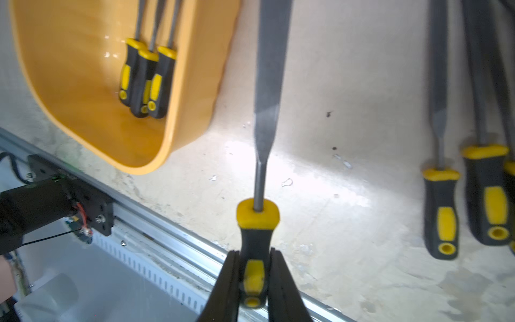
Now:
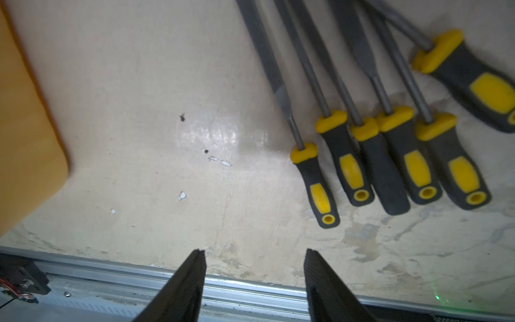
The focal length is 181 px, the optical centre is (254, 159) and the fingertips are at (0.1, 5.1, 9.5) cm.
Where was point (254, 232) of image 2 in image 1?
[340, 242]
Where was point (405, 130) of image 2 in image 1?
out of view
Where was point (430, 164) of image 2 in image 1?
out of view
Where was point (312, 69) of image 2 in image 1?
[484, 102]
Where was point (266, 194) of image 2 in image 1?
[373, 206]
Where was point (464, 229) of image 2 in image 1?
out of view
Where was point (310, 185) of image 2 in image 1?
[439, 207]
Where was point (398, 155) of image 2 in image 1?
out of view
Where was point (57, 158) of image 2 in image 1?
[205, 118]
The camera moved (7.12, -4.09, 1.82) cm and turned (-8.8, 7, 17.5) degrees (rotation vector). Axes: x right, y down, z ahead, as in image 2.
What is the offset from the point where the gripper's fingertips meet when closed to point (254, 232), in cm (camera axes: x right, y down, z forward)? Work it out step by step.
Same point in image 1: (340, 242)
Lens distortion: small
Corrected for the turn = (340, 242) rotated by (8.8, -7, -17.5) degrees = (326, 184)
Disparity in x = 326 - 254 = 72 px
Pixels from centre = 326 - 254 = 72 px
Depth = (focal length × move right - pixels from centre × move ahead) / disparity = (181 × 7.12 - 72 × 1.82) / 72 = (1288.72 - 131.04) / 72 = 1157.68 / 72 = 16.1 cm
Right of the camera ≈ 0.0 cm
Down from the camera ≈ 6.0 cm
From the fingertips = (right, down, depth) - fingertips = (0.0, 6.0, 16.1) - (0.1, 5.1, 9.5) = (-0.1, 0.9, 6.6) cm
Would closing now pinch that exact spot? no
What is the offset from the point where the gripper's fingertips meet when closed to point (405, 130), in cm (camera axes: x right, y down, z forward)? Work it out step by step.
Same point in image 1: out of view, so can't triangulate
Depth ≈ 9.3 cm
Right of the camera = (x - centre x) × depth / focal length = (405 - 254) × 9.3 / 181 = 7.8 cm
Down from the camera = (y - centre y) × depth / focal length = (130 - 159) × 9.3 / 181 = -1.5 cm
From the fingertips = (right, down, depth) - fingertips = (7.8, -1.5, 9.3) - (0.1, 5.1, 9.5) = (7.7, -6.6, -0.2) cm
Would closing now pinch that exact spot? no
